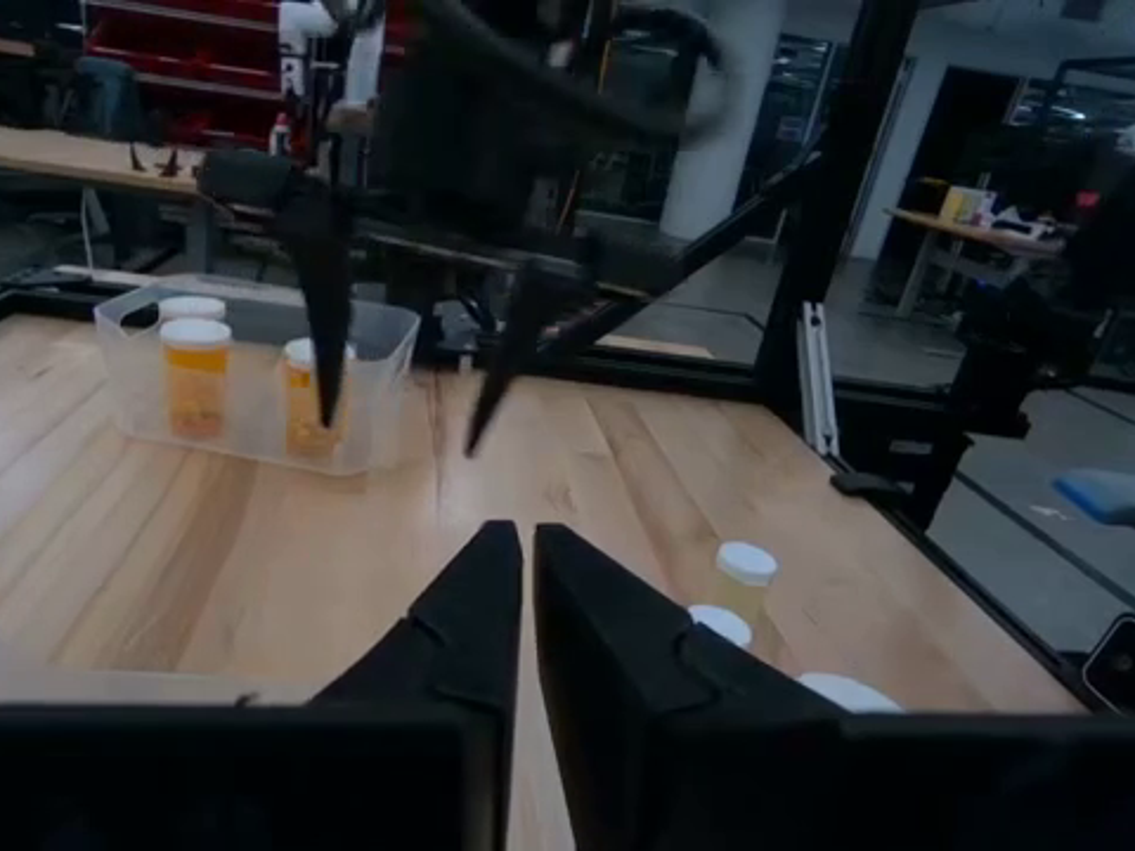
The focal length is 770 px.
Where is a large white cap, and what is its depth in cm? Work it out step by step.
Pixel: (748, 563)
Edge pixels: (720, 551), (771, 576)
Size in pixels = sqrt((771 - 720)^2 + (576 - 551)^2) = 57 px
Actual size: about 2.5 cm
Depth = focal length * actual size / size in pixels = 770 * 2.5 / 57 = 33.8 cm
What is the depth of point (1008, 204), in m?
4.311
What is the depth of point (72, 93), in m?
3.138
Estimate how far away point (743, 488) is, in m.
0.596
